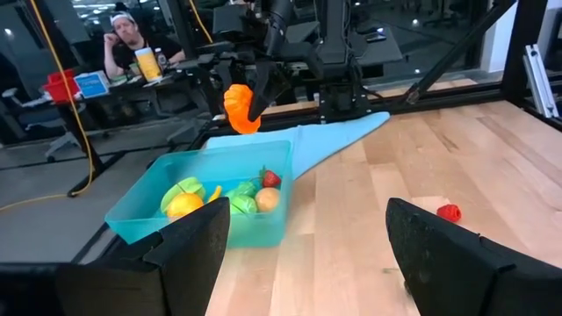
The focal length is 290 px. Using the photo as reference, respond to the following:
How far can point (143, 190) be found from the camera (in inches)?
18.53

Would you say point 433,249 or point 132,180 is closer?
point 433,249

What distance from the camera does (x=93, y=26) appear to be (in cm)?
327.1

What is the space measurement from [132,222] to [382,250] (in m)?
0.324

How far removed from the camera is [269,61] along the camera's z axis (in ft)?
1.244

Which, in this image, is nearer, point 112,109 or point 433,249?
point 433,249

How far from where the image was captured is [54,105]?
84.09 inches

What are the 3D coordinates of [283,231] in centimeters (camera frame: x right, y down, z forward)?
(0.0, 9.5, 38.4)

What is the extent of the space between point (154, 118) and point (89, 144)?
1391mm

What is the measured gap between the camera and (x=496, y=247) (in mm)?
68

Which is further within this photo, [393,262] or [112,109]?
[112,109]

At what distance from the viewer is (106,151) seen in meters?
3.194

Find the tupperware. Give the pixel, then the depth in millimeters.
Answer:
(255, 230), 365 millimeters

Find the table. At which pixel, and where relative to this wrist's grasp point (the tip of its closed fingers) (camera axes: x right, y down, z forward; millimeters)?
[369, 219], offset (106, 61, 277)

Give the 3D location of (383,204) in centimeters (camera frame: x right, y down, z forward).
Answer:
(14.3, 6.3, 40.7)

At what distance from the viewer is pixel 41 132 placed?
359.3 centimetres

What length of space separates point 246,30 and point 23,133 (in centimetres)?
470.5

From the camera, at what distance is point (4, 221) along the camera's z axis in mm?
2277

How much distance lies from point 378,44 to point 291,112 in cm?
50.7
